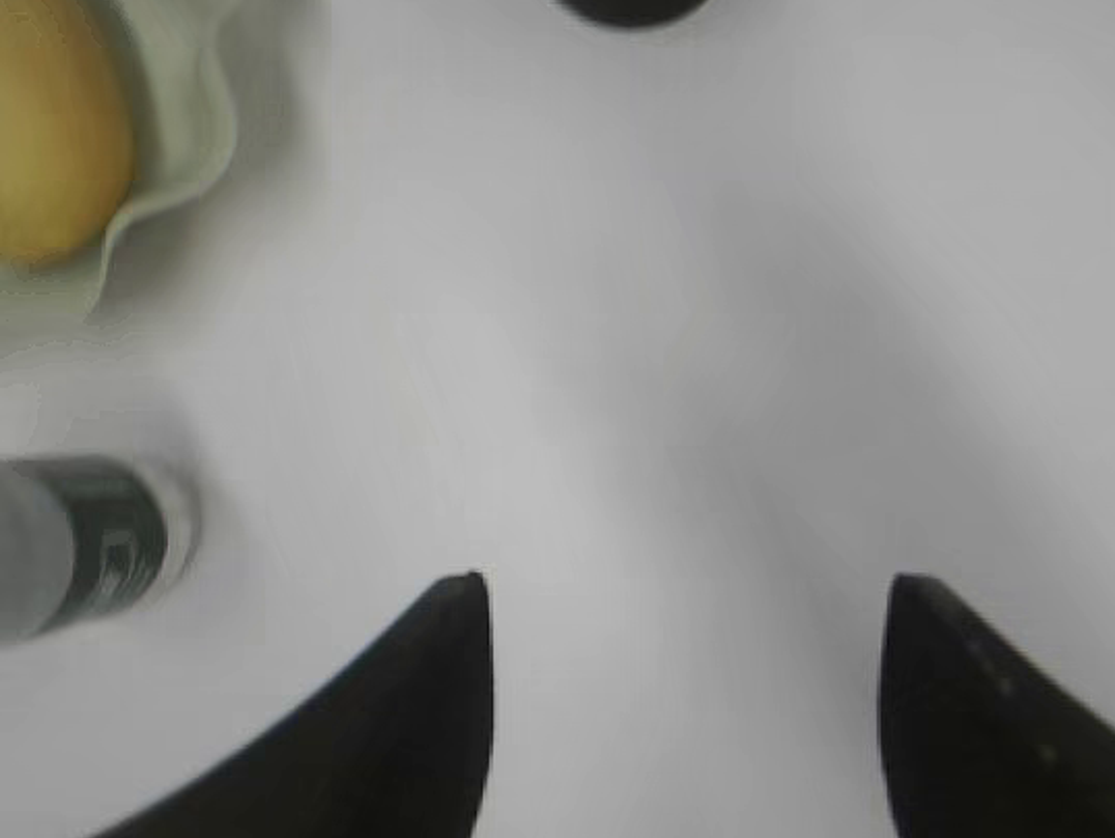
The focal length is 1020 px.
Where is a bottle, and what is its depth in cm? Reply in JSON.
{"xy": [98, 532], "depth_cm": 31.1}
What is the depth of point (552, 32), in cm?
38.3
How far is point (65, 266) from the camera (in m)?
0.357
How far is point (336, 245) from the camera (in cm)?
38.0
